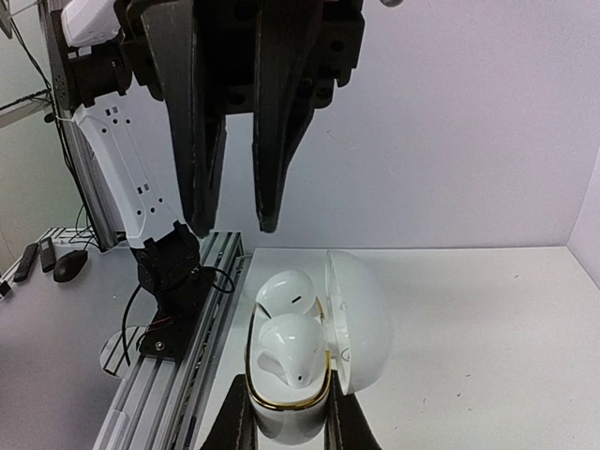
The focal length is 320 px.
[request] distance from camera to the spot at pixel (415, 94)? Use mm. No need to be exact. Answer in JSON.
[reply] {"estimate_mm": 454}
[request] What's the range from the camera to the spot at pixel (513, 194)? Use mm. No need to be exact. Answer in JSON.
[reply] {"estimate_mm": 520}
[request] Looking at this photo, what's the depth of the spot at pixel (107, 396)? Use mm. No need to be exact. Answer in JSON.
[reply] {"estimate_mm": 349}
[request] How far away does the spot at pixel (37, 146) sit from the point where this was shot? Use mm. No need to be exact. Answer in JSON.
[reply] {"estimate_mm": 947}
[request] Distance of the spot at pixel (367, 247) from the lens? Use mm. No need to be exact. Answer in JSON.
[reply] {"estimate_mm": 616}
